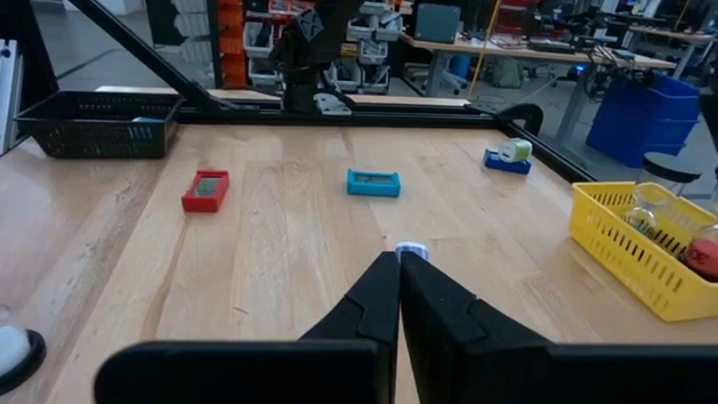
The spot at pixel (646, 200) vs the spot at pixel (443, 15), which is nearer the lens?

spot at pixel (646, 200)

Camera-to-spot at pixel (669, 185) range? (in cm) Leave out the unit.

34.7

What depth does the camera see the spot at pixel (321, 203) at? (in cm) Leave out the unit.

41.7

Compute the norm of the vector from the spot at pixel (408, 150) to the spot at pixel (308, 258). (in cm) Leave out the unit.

28.7

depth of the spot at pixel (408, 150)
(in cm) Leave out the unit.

56.3

